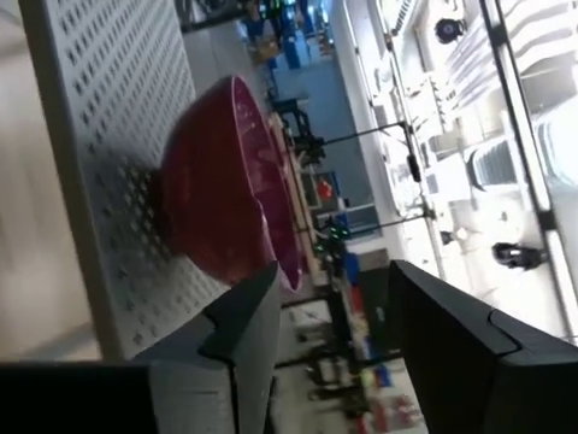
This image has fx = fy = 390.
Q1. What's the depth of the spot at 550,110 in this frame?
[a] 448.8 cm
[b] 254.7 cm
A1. b

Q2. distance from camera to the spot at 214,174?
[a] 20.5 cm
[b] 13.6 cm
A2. a

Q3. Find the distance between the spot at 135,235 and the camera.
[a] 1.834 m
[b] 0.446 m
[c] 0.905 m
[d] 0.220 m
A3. d

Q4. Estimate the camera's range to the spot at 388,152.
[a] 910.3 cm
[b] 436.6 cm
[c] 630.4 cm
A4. b

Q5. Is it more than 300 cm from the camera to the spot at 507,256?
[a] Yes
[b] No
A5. a

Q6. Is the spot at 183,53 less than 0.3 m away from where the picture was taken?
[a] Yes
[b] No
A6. b

